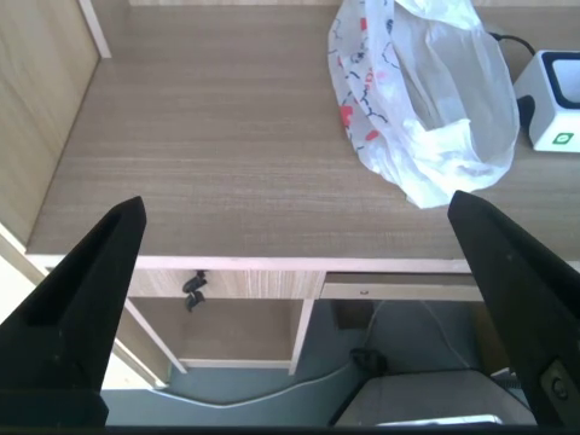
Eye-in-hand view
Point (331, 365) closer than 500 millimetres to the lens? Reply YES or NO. NO
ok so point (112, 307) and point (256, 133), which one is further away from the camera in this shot point (256, 133)
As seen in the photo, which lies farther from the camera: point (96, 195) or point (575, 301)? point (96, 195)
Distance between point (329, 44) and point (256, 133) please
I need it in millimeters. 192
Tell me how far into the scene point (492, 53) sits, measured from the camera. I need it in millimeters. 532
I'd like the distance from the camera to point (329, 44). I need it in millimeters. 581
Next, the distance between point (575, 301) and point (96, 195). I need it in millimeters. 441
